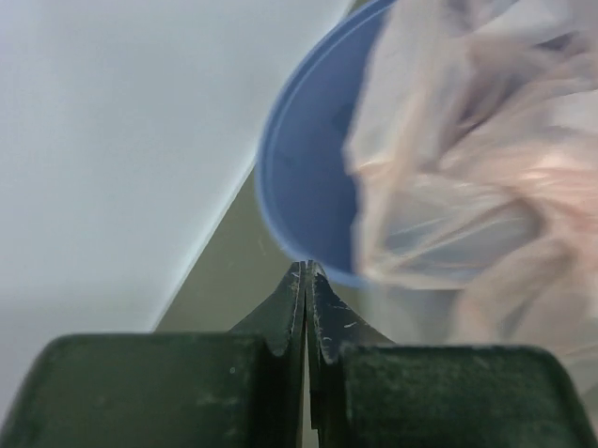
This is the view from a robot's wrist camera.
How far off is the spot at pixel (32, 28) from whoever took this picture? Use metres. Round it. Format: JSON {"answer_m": 0.49}
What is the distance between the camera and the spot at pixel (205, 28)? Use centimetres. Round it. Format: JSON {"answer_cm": 64}
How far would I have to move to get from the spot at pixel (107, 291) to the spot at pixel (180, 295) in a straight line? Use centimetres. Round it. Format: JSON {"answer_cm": 13}
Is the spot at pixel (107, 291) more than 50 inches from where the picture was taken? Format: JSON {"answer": false}
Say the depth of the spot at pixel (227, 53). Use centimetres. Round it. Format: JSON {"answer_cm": 68}
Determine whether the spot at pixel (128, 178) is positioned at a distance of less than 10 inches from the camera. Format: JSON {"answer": false}
